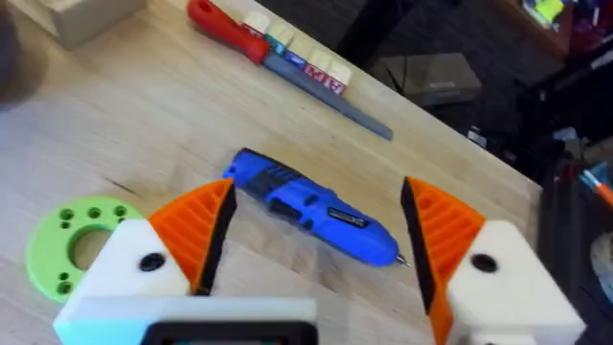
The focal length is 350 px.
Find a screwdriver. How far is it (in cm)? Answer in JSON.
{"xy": [297, 199], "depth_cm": 35.8}
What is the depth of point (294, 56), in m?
0.45
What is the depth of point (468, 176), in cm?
53.5
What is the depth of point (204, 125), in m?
0.39
